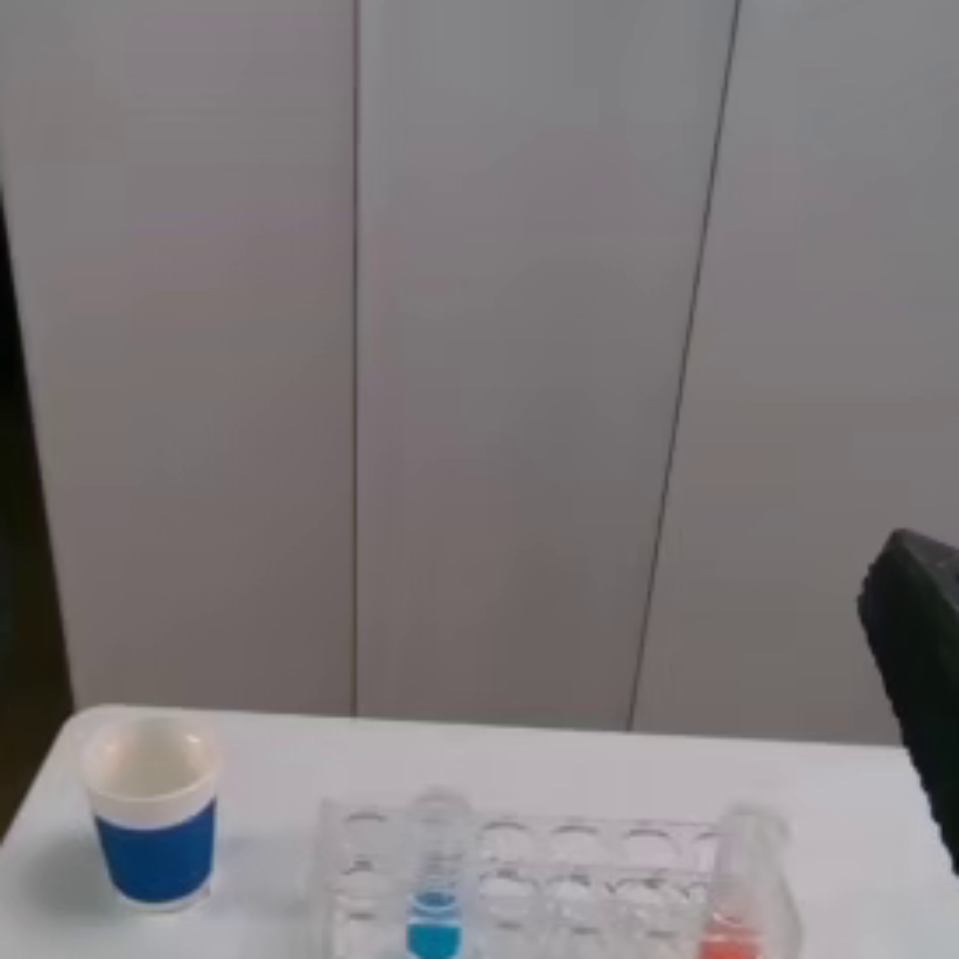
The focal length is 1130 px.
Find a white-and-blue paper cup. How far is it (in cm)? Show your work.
Position in the image: (152, 761)
Edge pixels: (152, 719), (152, 908)
Span in pixels = 908 - 719 = 189 px
Real span ≈ 10.5 cm
Distance from the camera = focal length * real span / span in pixels = 1130 * 10.5 / 189 = 62.8 cm
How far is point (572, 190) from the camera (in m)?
1.232
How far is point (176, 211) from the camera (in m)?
1.217
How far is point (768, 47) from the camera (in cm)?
111.3
